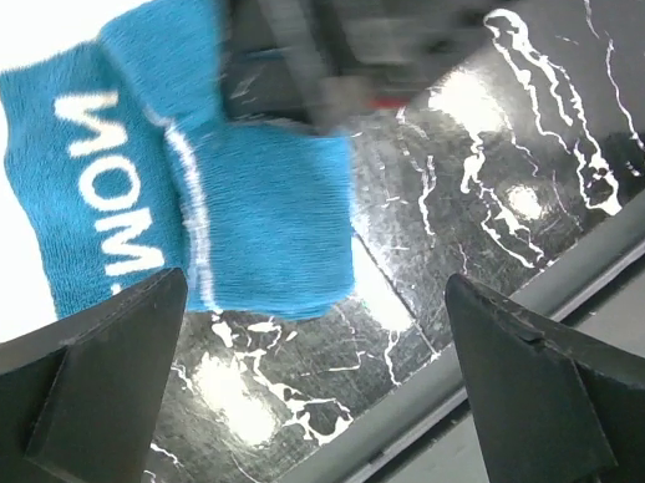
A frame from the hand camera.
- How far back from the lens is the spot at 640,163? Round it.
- 11 in
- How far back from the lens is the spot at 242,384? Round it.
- 10 in
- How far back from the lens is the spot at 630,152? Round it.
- 11 in
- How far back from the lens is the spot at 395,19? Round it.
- 4 in
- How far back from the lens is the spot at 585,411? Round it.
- 3 in
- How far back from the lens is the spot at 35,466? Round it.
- 3 in
